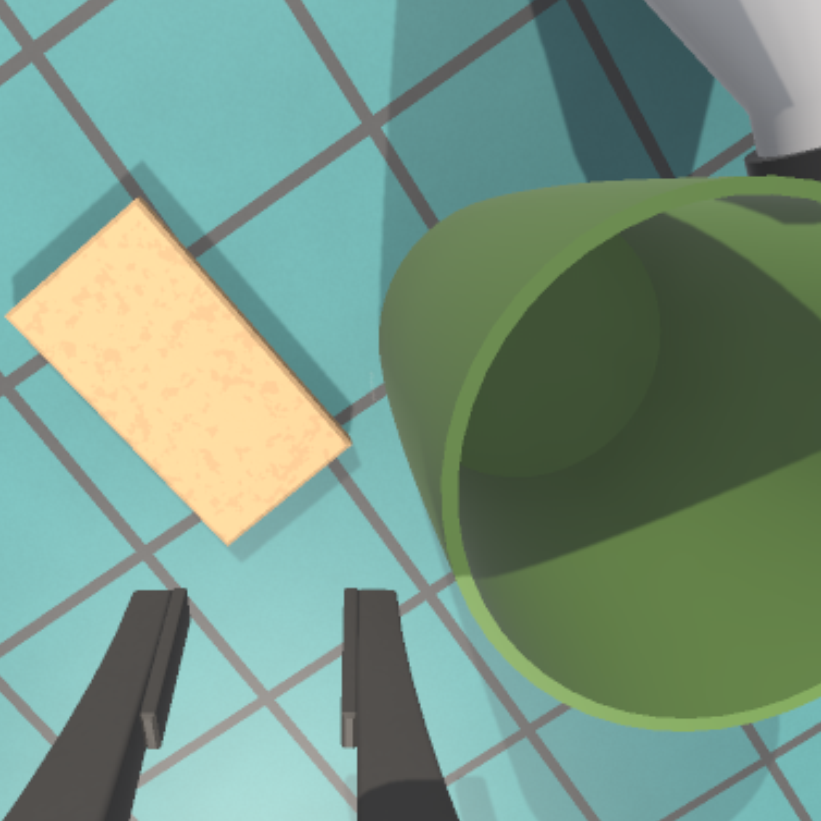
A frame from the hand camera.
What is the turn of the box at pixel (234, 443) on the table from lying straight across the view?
51 deg

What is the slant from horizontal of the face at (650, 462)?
88 deg

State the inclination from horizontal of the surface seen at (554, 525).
88 deg

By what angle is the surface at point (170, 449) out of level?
0 deg

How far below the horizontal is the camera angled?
75 deg

